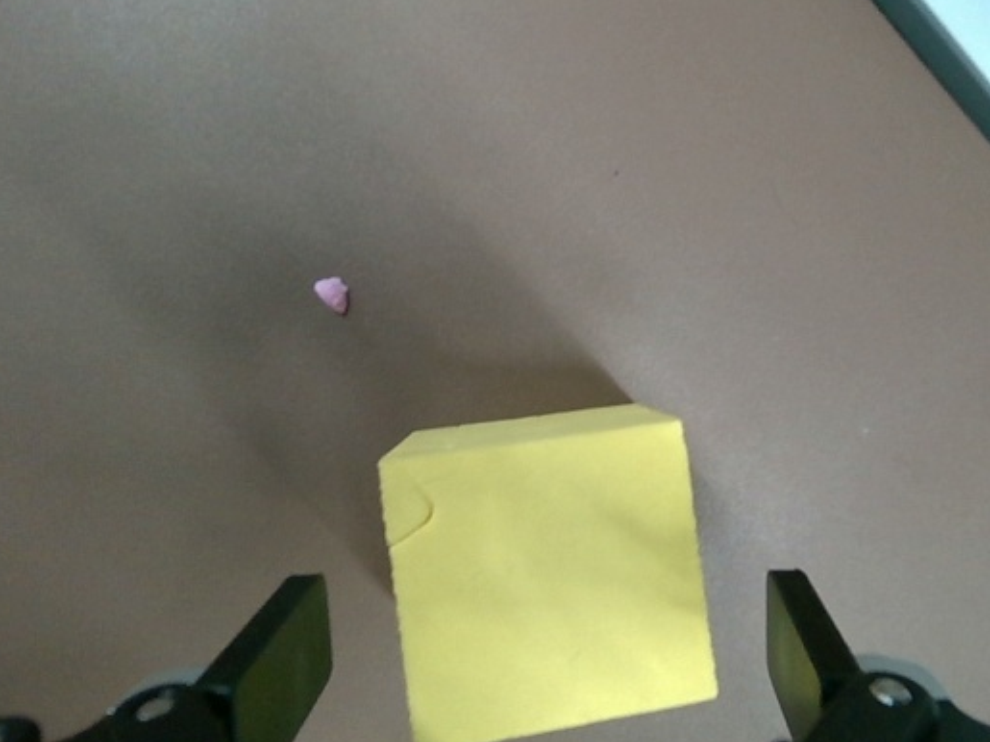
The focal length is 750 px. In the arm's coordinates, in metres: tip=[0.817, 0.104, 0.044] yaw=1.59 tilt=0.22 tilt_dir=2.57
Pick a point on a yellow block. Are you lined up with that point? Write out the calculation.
Yellow block: pixel (546, 600)
Where the gripper would land: (549, 581)
Gap right in the image ≈ -0.001 m
Gap up in the image ≈ -0.001 m
Image right, in the arm's axes = (cos(yaw), sin(yaw)) = (cos(1.59), sin(1.59)) = (-0.019, 1.000)
Image up, in the arm's axes = (-sin(yaw), cos(yaw)) = (-1.000, -0.019)
Move = gap right · image right + gap up · image up = -0.001 · (-0.019, 1.000) + (-0.001) · (-1.000, -0.019) = (0.001, -0.001) m
Target = tip + move = (0.817, 0.104) + (0.001, -0.001) = (0.818, 0.103) m
Length of the move = √(0.001² + (-0.001)²) = 0.001 m
Lined up (within 0.02 m)? 0.001 < 0.02, so yes
